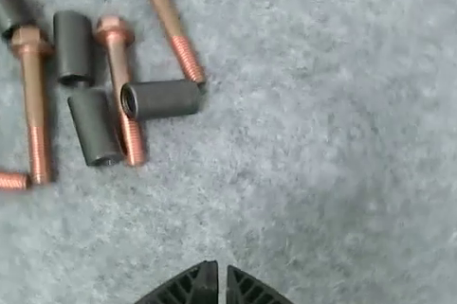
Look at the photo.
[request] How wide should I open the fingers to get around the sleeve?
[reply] Probably around 1.7 centimeters.
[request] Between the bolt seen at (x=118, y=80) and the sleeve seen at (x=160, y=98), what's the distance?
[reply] About 2.7 centimeters.
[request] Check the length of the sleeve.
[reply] It's about 3.9 centimeters long.
